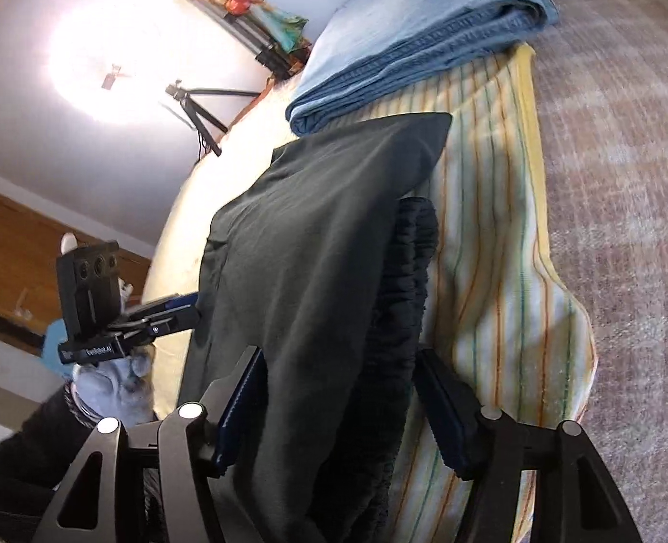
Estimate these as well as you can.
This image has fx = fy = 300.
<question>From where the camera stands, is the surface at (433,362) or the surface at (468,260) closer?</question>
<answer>That's the surface at (433,362).</answer>
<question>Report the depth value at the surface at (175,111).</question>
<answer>597 mm.</answer>
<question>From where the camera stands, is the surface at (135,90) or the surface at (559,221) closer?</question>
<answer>Going with the surface at (559,221).</answer>
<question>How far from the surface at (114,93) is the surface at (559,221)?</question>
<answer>It's about 749 mm.</answer>
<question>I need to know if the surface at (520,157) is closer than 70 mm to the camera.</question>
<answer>Nope</answer>
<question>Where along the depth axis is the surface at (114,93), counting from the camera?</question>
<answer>Looks like 418 mm.</answer>
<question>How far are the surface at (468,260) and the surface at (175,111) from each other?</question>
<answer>Approximately 774 mm.</answer>
